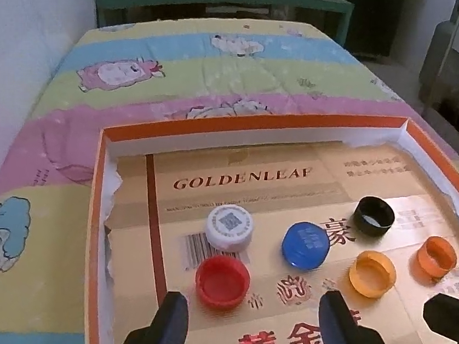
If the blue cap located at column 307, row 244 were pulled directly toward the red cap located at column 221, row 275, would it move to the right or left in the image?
left
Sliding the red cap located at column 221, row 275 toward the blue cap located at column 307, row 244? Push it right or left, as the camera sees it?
right
